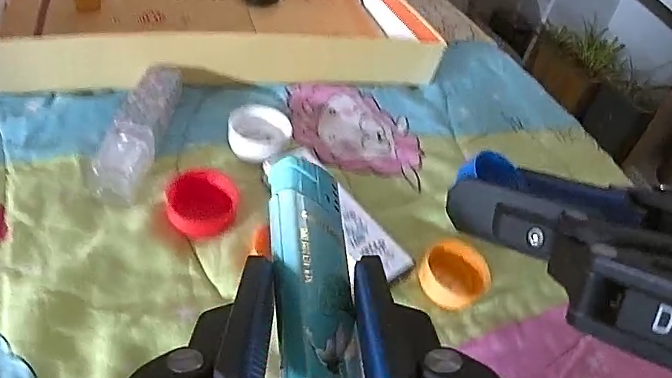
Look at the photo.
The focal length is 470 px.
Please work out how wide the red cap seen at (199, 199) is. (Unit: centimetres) Roughly 3.1 cm.
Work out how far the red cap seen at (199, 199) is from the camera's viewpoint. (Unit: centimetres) Roughly 19.7 cm.
